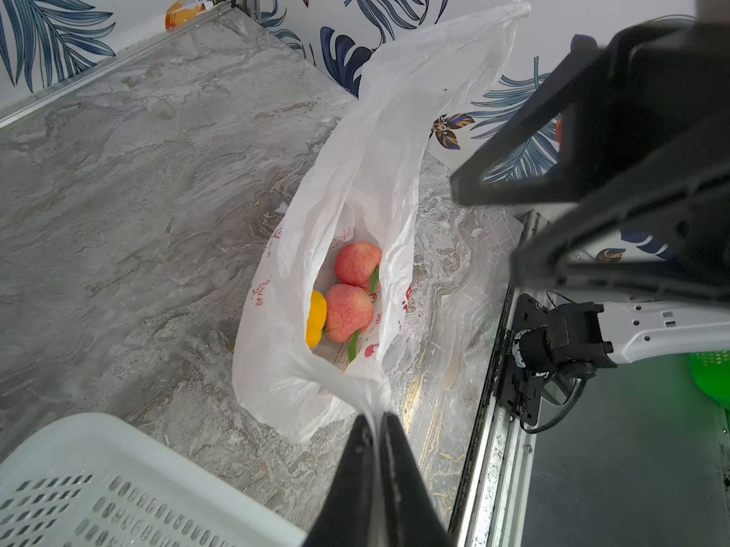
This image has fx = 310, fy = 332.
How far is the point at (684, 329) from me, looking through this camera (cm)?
About 31.5 cm from the camera.
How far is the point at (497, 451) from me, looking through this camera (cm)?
About 44.1 cm from the camera.
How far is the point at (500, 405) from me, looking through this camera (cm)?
About 46.5 cm from the camera.
